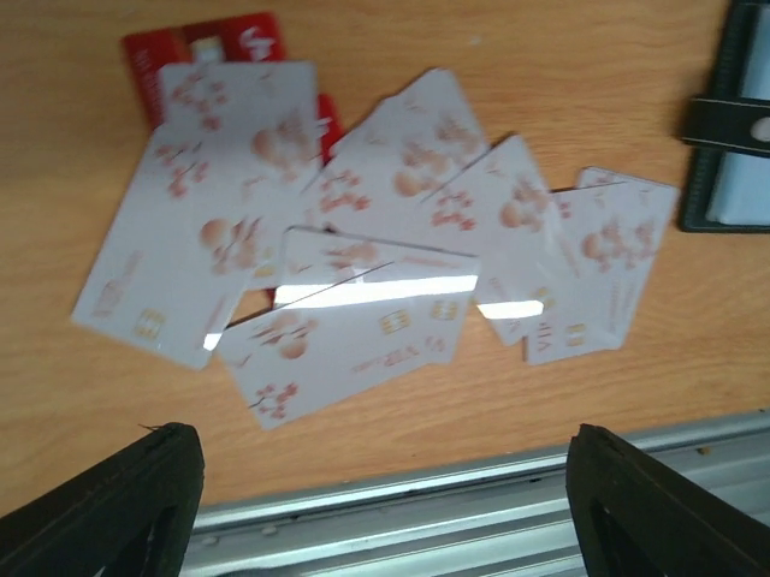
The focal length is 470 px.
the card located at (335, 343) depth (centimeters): 21.0
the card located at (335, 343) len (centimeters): 8.3
